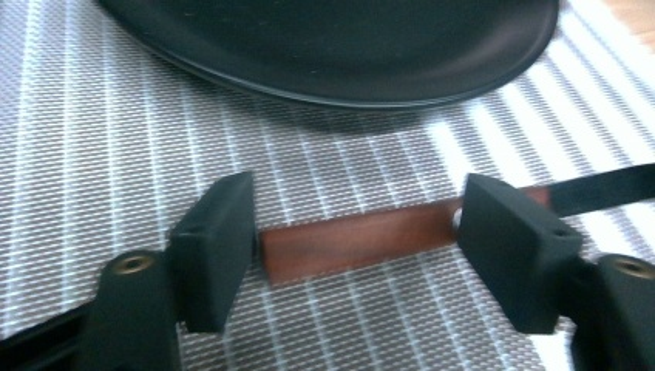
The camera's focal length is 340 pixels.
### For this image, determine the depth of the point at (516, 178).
0.132 meters

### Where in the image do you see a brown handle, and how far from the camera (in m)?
(356, 240), 0.100 meters

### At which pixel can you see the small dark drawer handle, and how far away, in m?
I can't spot any small dark drawer handle.

